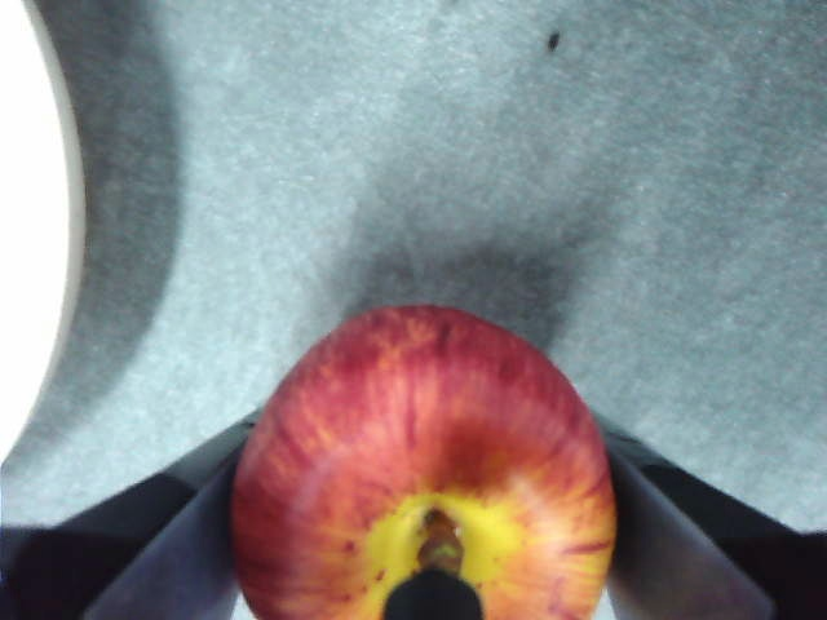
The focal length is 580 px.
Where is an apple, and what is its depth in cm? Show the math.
Location: (423, 442)
Endpoints: (239, 463), (607, 463)
Span in the image = 607 - 239 = 368 px
Physical span ~ 6.0 cm
Distance from the camera = focal length * physical span / span in the image = 580 * 6.0 / 368 = 9.5 cm
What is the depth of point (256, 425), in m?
0.099
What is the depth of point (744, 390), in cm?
14.9
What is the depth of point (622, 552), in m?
0.101
